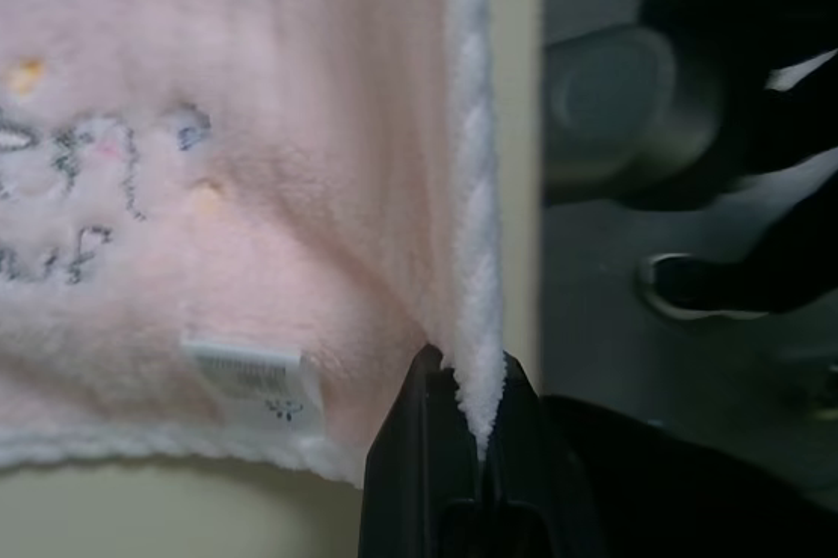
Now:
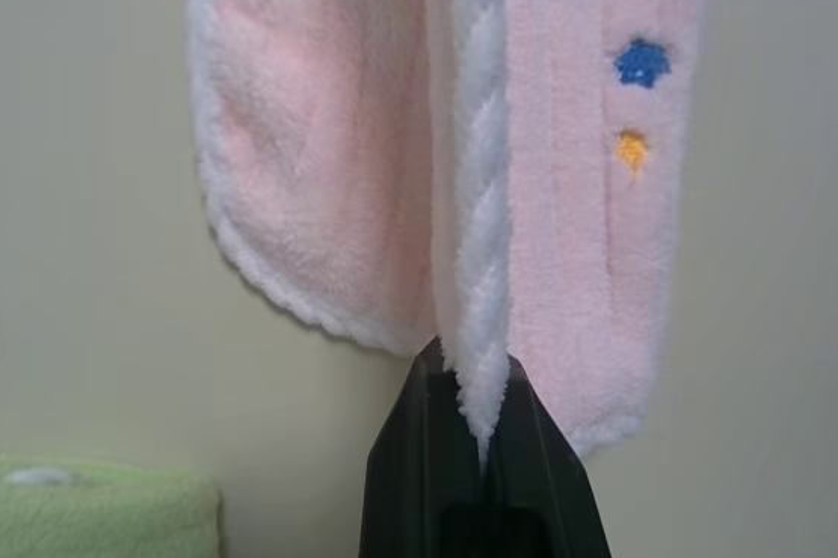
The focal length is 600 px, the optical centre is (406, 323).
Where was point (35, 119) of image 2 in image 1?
out of view
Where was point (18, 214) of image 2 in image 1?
out of view
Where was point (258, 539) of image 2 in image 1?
out of view
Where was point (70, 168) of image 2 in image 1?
out of view
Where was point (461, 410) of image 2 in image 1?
on the gripper
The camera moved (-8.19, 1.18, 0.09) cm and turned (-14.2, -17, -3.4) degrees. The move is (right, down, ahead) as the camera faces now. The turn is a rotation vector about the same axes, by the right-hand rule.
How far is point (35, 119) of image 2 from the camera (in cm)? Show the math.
Match in image 1: out of view, so can't triangulate
Estimated depth ≈ 13.4 cm
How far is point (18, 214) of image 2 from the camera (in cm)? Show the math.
Match in image 1: out of view, so can't triangulate
Estimated depth ≈ 13.9 cm
